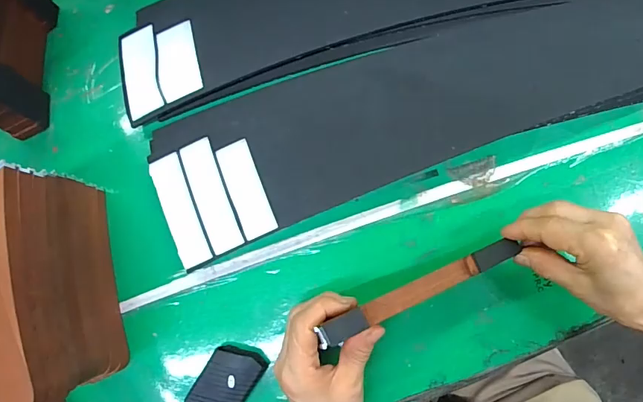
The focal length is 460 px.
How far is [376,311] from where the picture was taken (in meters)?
0.289

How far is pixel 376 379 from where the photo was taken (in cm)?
33.8

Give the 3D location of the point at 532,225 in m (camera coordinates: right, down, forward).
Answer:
(0.138, 0.015, 0.277)

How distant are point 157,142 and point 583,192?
14.29 inches

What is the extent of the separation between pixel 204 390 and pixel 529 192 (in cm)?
31.1

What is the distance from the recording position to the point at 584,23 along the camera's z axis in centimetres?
31.8

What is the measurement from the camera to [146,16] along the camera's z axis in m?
0.390

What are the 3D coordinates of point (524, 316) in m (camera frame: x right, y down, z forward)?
(0.163, 0.094, 0.335)

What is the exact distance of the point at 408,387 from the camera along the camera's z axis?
33.6 cm

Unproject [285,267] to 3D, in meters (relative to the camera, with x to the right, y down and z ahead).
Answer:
(-0.029, 0.051, 0.357)

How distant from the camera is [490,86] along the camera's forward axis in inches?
12.80

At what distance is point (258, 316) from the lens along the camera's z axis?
1.169ft

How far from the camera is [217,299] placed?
0.360m

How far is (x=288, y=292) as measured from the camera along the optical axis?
35.6 centimetres
